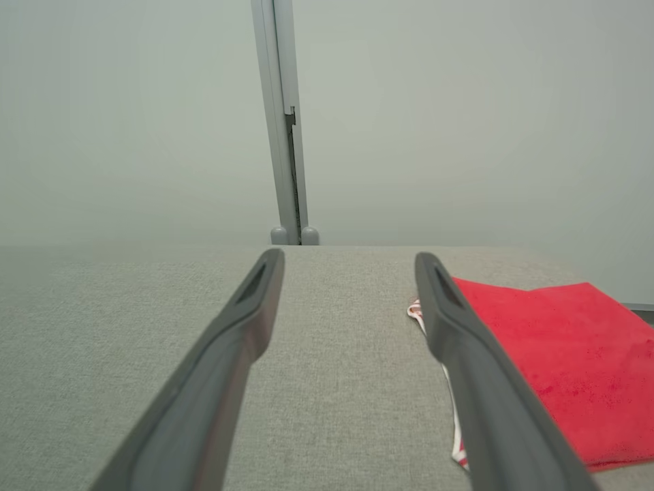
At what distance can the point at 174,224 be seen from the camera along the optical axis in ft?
2.603

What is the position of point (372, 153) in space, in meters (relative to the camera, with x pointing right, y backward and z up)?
(0.092, -0.652, 0.182)

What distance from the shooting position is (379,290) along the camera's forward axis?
14.48 inches

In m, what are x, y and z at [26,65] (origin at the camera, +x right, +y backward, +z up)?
(-0.578, -0.651, 0.347)

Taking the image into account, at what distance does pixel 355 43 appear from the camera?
562mm

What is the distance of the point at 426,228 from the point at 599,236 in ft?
1.210

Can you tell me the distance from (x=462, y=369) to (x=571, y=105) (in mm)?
686

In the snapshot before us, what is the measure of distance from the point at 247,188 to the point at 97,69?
13.63 inches

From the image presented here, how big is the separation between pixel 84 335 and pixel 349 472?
0.273 m

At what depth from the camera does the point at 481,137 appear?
23.72 inches

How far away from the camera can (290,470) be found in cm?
21.3

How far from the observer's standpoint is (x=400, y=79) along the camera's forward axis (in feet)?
1.893

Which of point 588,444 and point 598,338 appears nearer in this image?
point 588,444

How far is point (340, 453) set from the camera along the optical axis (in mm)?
220

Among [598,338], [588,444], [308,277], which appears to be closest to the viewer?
[588,444]

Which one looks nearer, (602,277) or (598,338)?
(598,338)

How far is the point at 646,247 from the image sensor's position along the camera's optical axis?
651mm

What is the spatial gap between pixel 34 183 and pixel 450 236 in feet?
3.117

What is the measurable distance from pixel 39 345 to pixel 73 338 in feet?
0.095

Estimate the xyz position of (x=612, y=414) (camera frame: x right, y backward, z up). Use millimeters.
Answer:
(203, -215, -121)

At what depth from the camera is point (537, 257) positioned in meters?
0.426

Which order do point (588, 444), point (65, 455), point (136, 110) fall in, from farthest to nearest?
point (136, 110), point (65, 455), point (588, 444)

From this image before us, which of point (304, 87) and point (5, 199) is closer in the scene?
point (304, 87)
